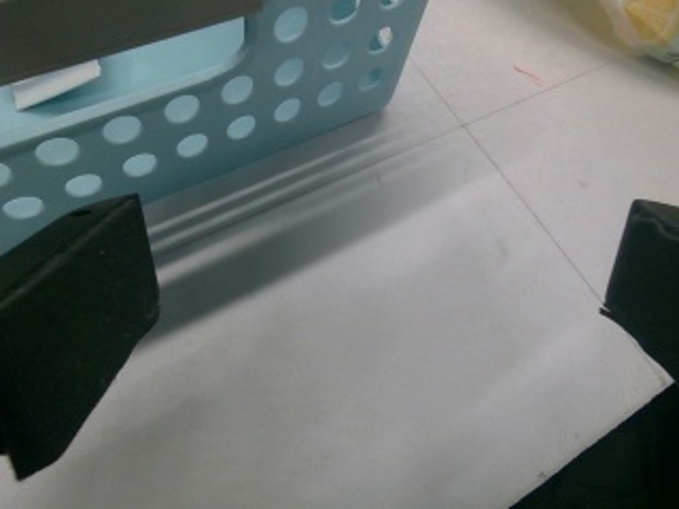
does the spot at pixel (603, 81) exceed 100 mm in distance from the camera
Yes.
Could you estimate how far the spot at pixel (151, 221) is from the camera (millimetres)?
145 mm.
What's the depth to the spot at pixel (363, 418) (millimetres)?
126 mm.
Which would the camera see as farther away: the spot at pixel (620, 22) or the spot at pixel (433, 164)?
The spot at pixel (620, 22).
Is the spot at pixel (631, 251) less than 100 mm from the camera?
Yes.
